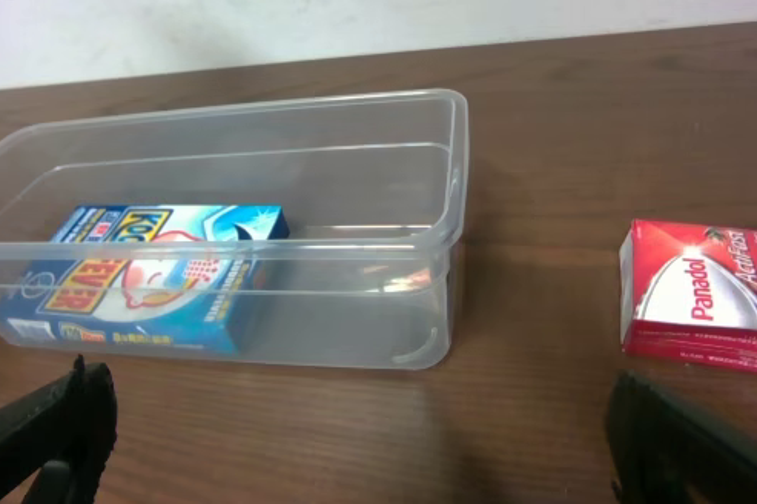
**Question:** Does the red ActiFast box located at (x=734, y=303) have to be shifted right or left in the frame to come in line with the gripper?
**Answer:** Left

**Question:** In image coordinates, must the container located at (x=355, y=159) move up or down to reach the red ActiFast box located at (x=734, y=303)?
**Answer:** Down

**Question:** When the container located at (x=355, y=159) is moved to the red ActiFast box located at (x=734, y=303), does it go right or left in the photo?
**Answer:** Right

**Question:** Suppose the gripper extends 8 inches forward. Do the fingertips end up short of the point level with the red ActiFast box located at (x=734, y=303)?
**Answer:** No

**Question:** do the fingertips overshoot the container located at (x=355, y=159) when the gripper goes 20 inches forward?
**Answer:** Yes

